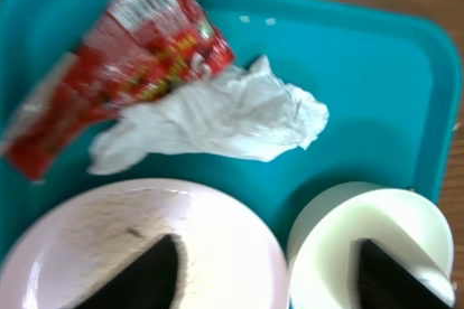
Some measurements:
### Name the object, the tissue or the white round plate seen at [80, 244], that is farther from the gripper's fingertips.
white round plate

### Quick question: if the gripper goes left, does it move away from the red wrapper?
no

### To land on the white round plate seen at [80, 244], should the red wrapper move up or down on screen?
down

